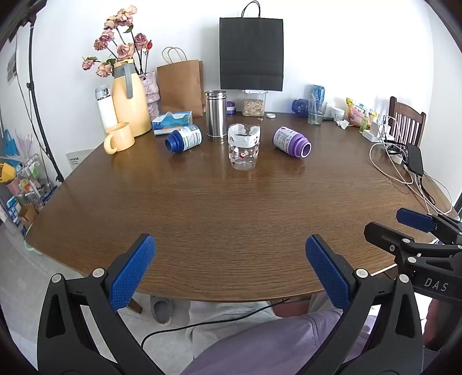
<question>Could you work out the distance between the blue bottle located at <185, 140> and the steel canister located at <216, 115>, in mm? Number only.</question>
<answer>114</answer>
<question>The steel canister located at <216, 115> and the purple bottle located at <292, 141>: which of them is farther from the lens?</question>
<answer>steel canister</answer>
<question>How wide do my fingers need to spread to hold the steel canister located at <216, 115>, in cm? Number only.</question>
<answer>5.8</answer>
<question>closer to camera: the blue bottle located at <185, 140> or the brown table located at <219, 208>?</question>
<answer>brown table</answer>
